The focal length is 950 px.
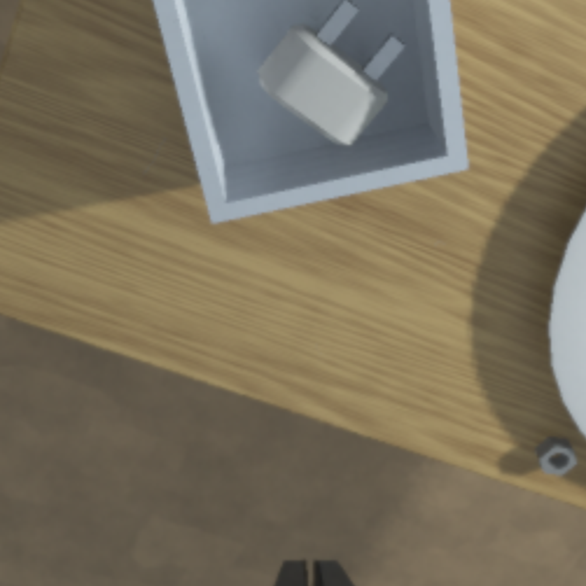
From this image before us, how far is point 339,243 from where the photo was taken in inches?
16.08

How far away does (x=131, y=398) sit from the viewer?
1.220 m

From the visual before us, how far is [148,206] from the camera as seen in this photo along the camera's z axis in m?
0.392

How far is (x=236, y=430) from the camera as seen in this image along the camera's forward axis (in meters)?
1.259

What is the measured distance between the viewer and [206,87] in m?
0.366

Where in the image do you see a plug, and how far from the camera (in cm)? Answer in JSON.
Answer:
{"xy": [328, 78], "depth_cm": 34.1}

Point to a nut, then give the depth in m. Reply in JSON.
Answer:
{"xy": [556, 463], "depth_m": 0.474}

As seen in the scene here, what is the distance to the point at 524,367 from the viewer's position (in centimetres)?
44.9
